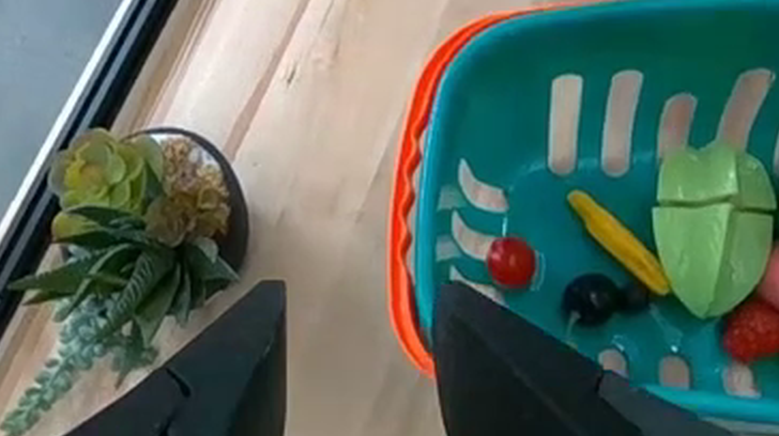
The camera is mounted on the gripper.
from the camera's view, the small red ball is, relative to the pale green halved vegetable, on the left.
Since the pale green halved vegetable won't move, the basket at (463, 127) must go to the right in the image to meet it.
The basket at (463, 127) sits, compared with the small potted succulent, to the right in the photo.
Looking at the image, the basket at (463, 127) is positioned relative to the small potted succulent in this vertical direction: up.
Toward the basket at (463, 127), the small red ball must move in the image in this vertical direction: up.
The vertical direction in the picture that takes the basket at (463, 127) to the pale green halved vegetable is down.
